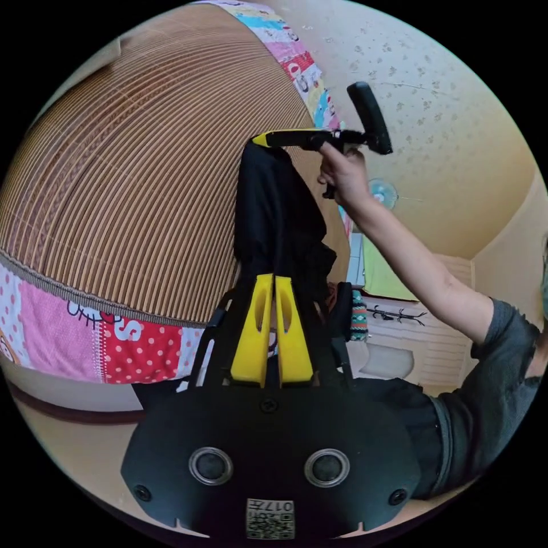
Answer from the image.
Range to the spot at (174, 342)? 18.3 cm
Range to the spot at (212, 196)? 20.8 cm
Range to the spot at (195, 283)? 21.1 cm
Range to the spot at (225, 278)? 25.7 cm
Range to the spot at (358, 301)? 100.6 cm
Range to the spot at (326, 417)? 4.2 cm
